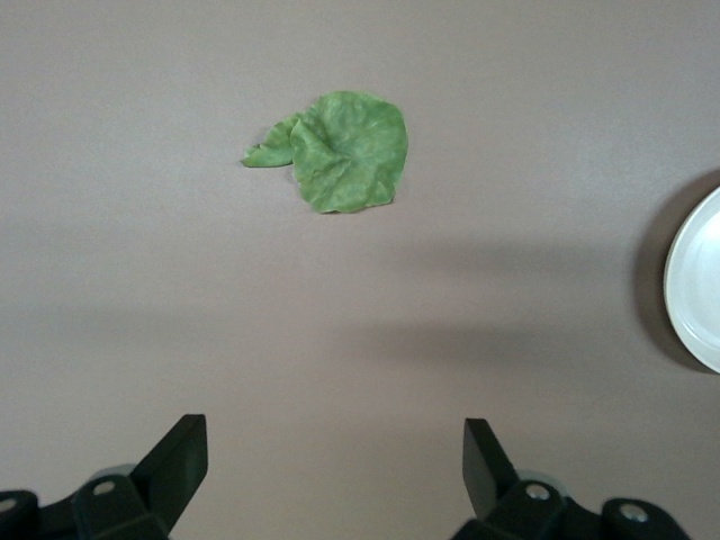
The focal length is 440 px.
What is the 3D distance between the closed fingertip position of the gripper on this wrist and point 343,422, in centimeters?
27.9

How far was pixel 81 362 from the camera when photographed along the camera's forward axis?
0.425 m

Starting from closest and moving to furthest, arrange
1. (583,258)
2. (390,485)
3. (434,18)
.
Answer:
(434,18) → (583,258) → (390,485)

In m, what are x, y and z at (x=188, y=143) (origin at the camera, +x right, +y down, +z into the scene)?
(-0.157, -0.118, 0.390)

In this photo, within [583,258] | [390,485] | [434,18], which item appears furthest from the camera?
[390,485]

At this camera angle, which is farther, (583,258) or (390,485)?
(390,485)

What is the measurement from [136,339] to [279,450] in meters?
0.178

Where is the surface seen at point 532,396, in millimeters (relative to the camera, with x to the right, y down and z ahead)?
(165, 119, 423)

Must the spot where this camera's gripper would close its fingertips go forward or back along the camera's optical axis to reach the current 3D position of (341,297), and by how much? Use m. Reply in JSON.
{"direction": "forward", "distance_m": 0.246}

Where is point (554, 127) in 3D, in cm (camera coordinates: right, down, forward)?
(16.8, -13.0, 38.3)

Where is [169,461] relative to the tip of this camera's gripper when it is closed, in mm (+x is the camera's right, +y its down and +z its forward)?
(-45, -9, -42)

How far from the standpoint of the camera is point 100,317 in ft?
1.369

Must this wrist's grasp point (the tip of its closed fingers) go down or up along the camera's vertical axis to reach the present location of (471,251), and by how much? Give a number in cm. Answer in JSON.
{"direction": "up", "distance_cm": 8.4}

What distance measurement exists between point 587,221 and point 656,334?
0.428 feet

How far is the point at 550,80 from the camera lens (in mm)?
377

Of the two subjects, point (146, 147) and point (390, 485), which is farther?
point (390, 485)

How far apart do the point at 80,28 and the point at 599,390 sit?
57.8 cm

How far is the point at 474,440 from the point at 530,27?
0.370m

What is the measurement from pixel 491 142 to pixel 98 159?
1.163ft

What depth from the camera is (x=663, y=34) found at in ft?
1.212

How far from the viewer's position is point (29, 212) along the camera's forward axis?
0.402m

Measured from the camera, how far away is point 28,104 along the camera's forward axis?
1.268 feet

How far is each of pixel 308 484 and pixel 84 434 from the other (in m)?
0.232

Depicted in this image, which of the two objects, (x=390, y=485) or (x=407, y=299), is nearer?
(x=407, y=299)

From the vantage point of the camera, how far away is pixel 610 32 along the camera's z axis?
0.370 metres

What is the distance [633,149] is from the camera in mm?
384

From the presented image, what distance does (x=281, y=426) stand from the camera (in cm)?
43.2
